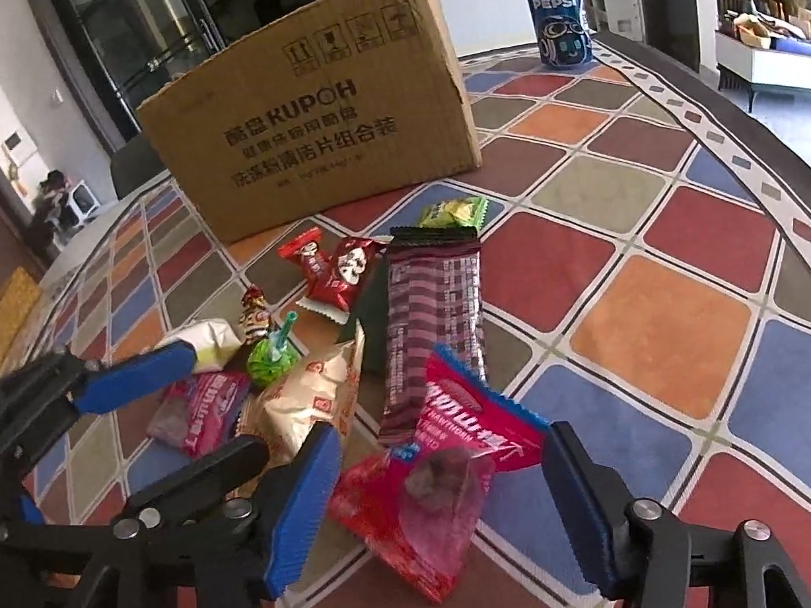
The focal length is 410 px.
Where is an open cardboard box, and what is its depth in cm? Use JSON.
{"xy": [310, 109], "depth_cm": 22.8}
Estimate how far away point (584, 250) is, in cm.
19.6
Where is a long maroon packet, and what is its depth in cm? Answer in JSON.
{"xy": [432, 320], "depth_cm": 16.8}
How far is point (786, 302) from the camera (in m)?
0.14
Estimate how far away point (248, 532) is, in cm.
6.6
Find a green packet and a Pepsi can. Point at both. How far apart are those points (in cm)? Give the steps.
Green packet: pixel (452, 212), depth ≈ 22.3 cm
Pepsi can: pixel (558, 23), depth ≈ 34.0 cm
Offset across the image ≈ 28.5 cm
Depth offset = 34.0 - 22.3 = 11.7 cm
Total distance = sqrt(offset across the image^2 + depth offset^2) = sqrt(28.5^2 + 11.7^2) = 30.8 cm
